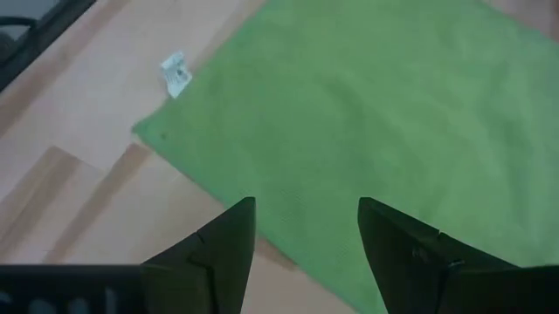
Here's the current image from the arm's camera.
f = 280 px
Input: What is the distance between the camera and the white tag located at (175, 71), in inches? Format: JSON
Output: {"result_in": 8.4}
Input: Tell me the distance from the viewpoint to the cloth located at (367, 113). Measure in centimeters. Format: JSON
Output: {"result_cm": 21.9}
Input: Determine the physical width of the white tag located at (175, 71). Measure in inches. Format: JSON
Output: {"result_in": 0.7}
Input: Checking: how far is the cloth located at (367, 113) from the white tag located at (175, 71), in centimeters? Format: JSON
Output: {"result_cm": 15.0}
